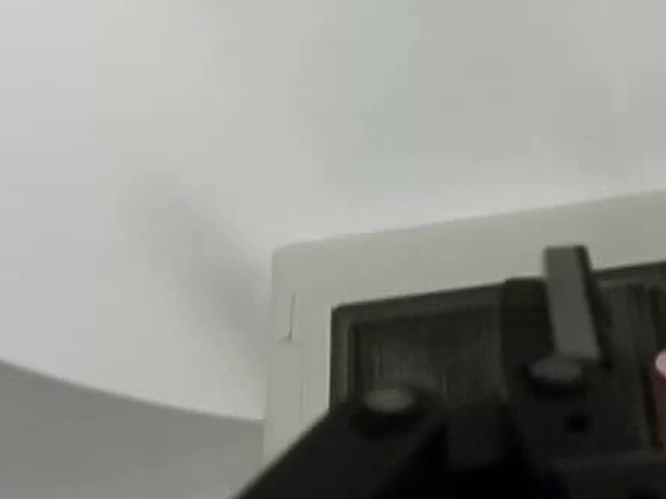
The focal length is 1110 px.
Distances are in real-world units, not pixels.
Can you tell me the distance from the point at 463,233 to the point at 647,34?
0.191m

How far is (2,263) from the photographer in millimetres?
677

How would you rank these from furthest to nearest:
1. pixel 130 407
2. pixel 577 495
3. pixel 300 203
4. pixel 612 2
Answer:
pixel 130 407, pixel 300 203, pixel 612 2, pixel 577 495

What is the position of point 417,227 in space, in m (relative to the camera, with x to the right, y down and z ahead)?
(0.049, -0.013, 0.632)

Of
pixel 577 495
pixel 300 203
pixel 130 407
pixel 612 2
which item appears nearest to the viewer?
pixel 577 495

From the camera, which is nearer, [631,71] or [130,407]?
[631,71]

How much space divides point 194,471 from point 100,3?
486 millimetres

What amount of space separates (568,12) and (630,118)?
87mm

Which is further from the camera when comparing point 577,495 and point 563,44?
point 563,44

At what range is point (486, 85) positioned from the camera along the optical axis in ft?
1.672

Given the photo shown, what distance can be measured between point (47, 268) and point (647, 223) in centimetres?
34.9

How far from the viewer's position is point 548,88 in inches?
20.04

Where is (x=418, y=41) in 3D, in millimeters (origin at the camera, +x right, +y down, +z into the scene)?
(38, -92, 486)

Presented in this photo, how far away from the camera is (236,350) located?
75.5 cm

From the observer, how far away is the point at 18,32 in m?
0.512

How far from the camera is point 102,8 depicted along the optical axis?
497 mm

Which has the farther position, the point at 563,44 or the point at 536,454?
the point at 563,44

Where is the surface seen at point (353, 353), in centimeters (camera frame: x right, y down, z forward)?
(1.3, 5.7, 61.8)

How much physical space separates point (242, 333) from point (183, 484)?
0.669ft

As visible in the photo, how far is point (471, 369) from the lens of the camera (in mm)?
595

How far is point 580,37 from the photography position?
477mm

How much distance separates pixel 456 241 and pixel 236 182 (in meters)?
0.130

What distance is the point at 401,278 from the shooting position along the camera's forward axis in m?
0.631
